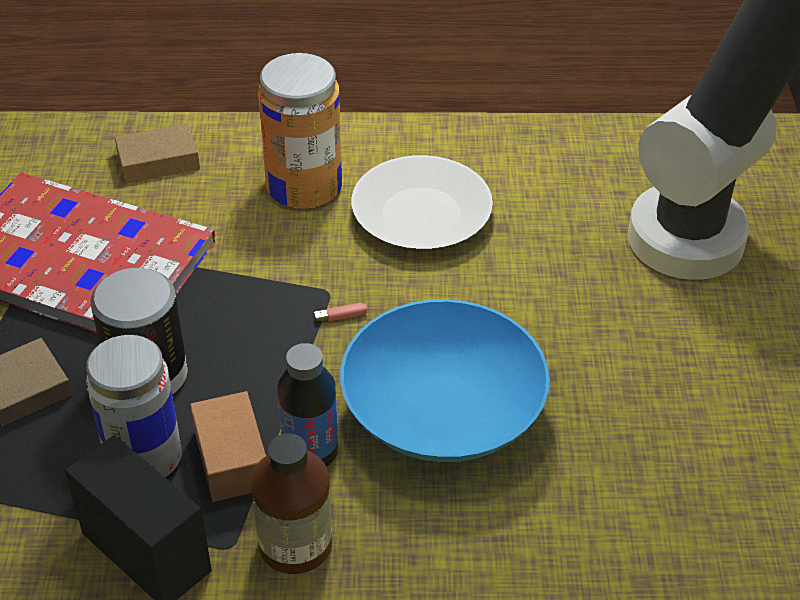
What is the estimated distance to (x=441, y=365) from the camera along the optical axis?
4.129ft

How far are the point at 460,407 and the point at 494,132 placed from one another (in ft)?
1.353

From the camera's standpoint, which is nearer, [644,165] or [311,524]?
[311,524]

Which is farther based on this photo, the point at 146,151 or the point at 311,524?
the point at 146,151

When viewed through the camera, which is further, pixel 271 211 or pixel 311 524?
pixel 271 211

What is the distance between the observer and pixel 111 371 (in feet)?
3.555

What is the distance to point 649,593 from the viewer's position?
1.092 m

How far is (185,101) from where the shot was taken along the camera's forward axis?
277.8 cm

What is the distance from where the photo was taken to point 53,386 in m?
1.213

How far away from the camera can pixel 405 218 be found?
1.405 m

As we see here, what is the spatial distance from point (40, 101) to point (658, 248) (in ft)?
5.885

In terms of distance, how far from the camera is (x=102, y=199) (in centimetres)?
140.1

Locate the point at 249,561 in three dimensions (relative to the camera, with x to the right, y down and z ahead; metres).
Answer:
(-0.125, 0.217, 1.111)

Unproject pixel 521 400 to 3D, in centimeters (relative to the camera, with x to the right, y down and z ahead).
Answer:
(11.0, 9.1, 121.1)

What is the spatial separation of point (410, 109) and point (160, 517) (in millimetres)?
1833

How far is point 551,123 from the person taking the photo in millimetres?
1527

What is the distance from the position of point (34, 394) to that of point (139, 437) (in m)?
0.150
